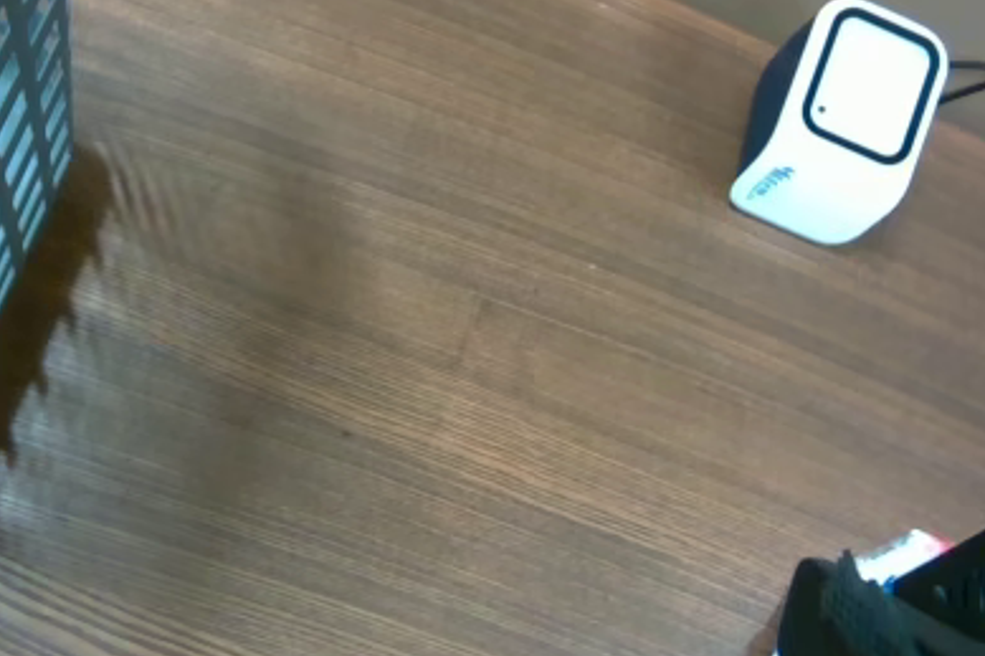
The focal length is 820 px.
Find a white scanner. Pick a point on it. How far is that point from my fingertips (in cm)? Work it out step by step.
Where the fingertips would meet: pixel (365, 606), depth ≈ 9.5 cm
White scanner: pixel (854, 82), depth ≈ 48.7 cm
Forward = object depth - fingertip depth = 48.7 - 9.5 = 39.2 cm
Right of the fingertips ≈ 28.8 cm
Down from the fingertips ≈ -17.3 cm
Distance = √(forward² + right² + down²) = √(39.2² + 28.8² + (-17.3)²) = 51.6 cm
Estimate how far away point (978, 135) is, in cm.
60.6
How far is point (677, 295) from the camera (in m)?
0.503
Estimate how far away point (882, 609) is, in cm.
7.8
